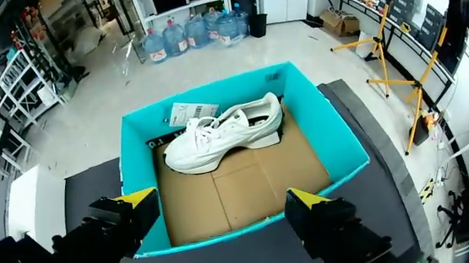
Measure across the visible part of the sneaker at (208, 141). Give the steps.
Physical size ≈ 27.7 cm
Opposite edges: (165, 157), (282, 117)
Size in pixels = √((282 − 165)² + (157 − 117)²) = 124 px
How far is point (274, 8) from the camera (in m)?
2.165
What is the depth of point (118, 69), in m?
2.344
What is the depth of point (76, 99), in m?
2.161
